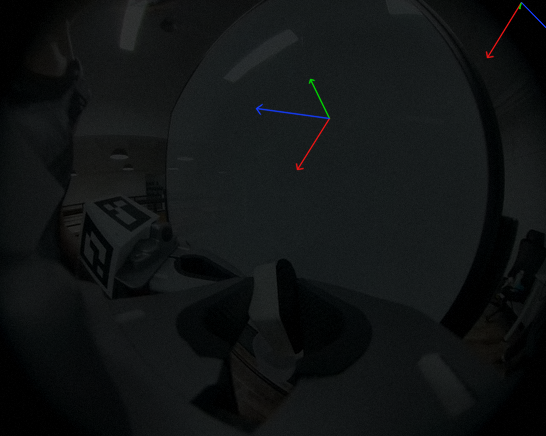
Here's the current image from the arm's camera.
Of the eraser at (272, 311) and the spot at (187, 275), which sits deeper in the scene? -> The spot at (187, 275).
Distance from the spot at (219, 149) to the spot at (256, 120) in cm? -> 13.2 centimeters.
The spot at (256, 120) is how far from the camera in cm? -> 19.9 centimeters.
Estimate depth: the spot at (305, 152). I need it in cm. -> 15.6 centimeters.
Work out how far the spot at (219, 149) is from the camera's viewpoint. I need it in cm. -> 28.1 centimeters.
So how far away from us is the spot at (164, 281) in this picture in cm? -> 9.5 centimeters.
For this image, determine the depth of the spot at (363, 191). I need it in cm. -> 11.9 centimeters.
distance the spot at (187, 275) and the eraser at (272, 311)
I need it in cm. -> 9.2 centimeters.
